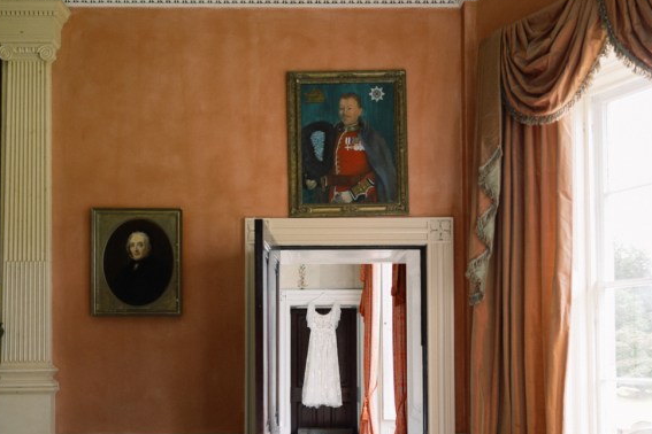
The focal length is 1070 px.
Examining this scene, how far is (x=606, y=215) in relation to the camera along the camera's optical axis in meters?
5.88

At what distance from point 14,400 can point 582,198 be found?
11.7 feet

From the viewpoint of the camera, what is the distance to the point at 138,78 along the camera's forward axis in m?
6.88

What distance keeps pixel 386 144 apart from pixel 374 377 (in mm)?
5878

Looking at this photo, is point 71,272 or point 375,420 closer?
point 71,272

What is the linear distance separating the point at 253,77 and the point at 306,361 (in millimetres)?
6655

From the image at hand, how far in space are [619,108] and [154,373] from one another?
10.6 feet

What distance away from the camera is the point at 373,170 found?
6.80 metres

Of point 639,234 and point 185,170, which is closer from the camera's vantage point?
point 639,234

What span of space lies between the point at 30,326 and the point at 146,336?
0.71 meters

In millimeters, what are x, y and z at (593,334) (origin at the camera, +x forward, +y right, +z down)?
(5860, 1470, 647)

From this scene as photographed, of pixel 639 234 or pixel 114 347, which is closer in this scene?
pixel 639 234

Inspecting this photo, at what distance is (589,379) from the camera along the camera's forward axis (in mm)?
5857

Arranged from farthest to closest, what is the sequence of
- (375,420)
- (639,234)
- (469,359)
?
1. (375,420)
2. (469,359)
3. (639,234)

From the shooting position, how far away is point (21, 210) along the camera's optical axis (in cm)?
668

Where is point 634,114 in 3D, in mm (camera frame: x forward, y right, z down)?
(5678, 1640, -548)

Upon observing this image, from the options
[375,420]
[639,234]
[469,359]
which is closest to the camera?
[639,234]

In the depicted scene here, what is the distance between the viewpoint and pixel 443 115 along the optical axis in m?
6.85

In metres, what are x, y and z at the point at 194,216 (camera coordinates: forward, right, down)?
(6.80, -0.83, 0.00)

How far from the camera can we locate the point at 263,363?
18.9 feet

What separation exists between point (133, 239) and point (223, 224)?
0.57m

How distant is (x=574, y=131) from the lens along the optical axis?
593cm

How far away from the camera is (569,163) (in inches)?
228
